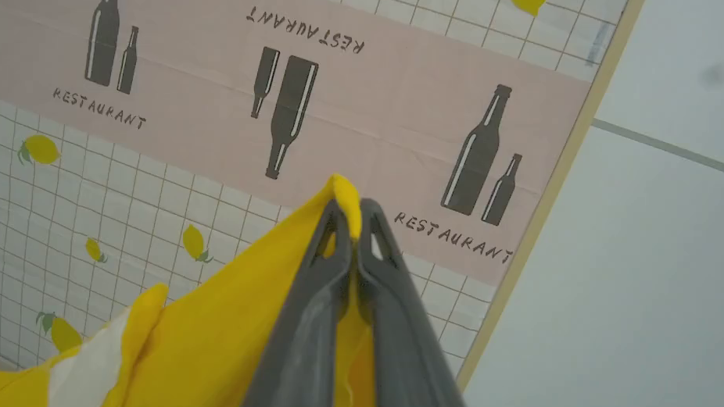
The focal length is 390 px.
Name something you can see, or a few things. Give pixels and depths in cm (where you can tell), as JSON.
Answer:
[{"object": "garment", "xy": [206, 353]}, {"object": "pale wall", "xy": [700, 244], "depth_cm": 69.7}]

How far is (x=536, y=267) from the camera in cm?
73.4

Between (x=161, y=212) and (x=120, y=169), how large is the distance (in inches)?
3.78

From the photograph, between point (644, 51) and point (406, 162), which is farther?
point (644, 51)

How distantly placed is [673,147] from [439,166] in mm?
440

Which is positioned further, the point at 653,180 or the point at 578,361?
the point at 578,361

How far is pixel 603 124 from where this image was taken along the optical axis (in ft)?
2.171

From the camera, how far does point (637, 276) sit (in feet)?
2.377

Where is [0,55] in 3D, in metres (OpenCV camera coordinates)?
(-0.605, -0.245, 0.576)

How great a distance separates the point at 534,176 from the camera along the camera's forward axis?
0.525m

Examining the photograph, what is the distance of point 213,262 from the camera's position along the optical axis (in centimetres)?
61.9

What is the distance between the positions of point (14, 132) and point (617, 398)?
3.970 ft

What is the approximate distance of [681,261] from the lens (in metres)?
0.708

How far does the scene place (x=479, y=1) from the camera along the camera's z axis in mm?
479

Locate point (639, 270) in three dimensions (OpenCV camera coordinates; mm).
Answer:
(496, 120, 721)

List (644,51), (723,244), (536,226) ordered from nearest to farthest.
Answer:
(536,226), (644,51), (723,244)

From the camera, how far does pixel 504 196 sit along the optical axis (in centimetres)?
53.7

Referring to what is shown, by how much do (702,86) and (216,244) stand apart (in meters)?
0.833
